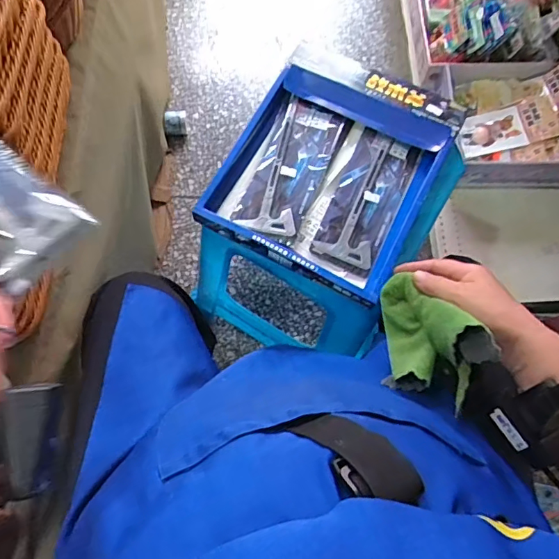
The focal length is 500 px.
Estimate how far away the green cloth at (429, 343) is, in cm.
46.8
